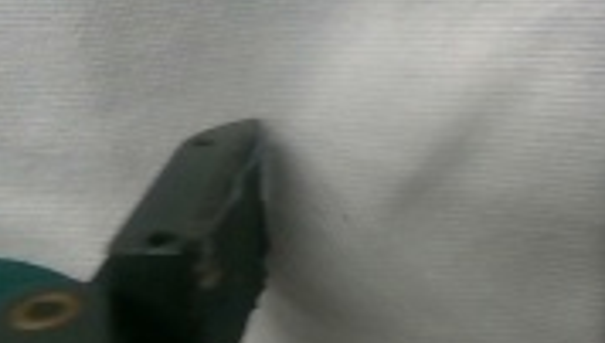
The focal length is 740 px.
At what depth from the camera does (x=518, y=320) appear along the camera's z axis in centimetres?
9.7

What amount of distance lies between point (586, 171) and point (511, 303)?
0.069 feet

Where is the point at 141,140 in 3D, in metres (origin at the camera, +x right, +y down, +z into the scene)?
(-0.024, -0.005, 0.115)

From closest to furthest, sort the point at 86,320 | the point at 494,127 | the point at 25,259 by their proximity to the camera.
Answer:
the point at 86,320 < the point at 494,127 < the point at 25,259

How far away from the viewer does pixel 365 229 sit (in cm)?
9.9

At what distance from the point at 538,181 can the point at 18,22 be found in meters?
0.07

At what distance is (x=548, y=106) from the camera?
0.09 metres

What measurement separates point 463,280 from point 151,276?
0.145 feet

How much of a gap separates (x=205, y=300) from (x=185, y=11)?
4.5cm

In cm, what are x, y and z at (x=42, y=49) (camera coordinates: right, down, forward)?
(-3.7, -1.8, 10.9)

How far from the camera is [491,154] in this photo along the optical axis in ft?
0.29

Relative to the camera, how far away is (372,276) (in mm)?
101

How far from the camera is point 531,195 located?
3.52 inches

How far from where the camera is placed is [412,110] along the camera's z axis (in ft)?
0.30

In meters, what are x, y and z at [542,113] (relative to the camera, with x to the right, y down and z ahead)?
(0.029, -0.007, 0.086)

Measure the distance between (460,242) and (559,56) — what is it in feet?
0.09

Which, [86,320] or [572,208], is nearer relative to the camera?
[86,320]

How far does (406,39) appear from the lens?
92 mm

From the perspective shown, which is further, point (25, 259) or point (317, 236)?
point (25, 259)

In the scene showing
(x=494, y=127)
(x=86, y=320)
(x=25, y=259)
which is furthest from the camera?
(x=25, y=259)

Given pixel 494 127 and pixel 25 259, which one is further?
pixel 25 259

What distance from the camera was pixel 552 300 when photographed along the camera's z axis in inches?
3.73
